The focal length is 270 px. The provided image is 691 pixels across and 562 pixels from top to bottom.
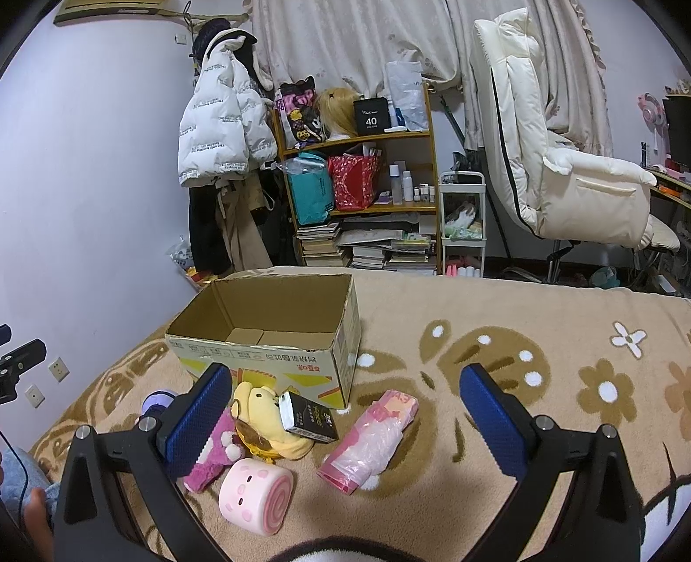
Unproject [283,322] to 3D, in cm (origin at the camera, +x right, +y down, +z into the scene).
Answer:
(-10.3, 6.8, 44.1)

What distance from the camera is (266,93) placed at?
1.137 meters

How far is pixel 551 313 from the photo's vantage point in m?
0.385

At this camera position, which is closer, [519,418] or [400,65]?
[519,418]

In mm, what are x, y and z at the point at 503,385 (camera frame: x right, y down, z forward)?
(202, 132, 286)

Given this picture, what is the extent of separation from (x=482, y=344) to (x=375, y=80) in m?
1.182

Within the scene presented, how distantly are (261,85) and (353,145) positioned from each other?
0.636 m

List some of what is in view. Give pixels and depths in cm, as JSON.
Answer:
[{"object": "pink roll cushion", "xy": [255, 496], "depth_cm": 17.5}, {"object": "open cardboard box", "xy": [276, 333], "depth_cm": 45.1}, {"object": "tan blanket", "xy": [478, 312], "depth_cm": 43.0}, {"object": "yellow plush", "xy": [263, 417], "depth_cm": 25.5}]

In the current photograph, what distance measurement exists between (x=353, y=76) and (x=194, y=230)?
1.078 m

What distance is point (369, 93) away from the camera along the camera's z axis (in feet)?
3.348

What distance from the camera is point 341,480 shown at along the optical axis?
21.1 cm

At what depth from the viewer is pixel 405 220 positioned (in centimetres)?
121.4

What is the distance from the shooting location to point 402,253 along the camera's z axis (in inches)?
50.10

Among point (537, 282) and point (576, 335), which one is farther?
point (537, 282)

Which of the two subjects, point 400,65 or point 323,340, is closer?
point 323,340

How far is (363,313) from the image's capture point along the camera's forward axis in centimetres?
48.6

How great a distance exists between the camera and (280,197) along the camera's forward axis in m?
1.373

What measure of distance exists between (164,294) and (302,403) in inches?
51.37
